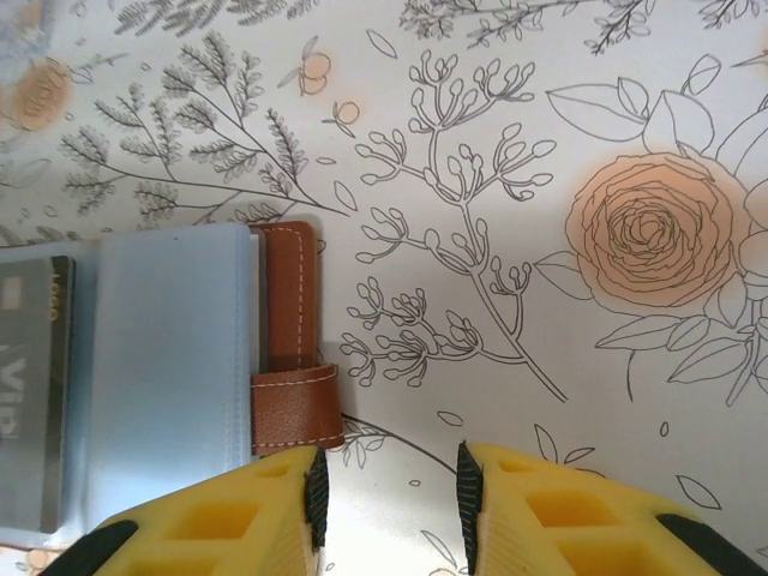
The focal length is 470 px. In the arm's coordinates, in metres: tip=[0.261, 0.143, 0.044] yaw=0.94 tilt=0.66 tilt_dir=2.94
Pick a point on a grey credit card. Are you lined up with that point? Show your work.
Grey credit card: pixel (36, 287)
Where the gripper would land if it went straight down: (430, 439)
Gap right in the picture ≈ -0.129 m
Gap up in the picture ≈ 0.047 m
Picture right, in the arm's axes = (cos(yaw), sin(yaw)) = (cos(0.94), sin(0.94)) = (0.590, 0.808)
Picture up, in the arm's axes = (-sin(yaw), cos(yaw)) = (-0.808, 0.590)
Move = gap right * picture right + gap up * picture up = -0.129 * (0.590, 0.808) + 0.047 * (-0.808, 0.590) = (-0.114, -0.077) m
New position = tip + move = (0.261, 0.143) + (-0.114, -0.077) = (0.147, 0.066) m
Length of the move = sqrt((-0.114)^2 + (-0.077)^2) = 0.138 m
Lined up (within 0.02 m)? 0.138 >= 0.02, so no
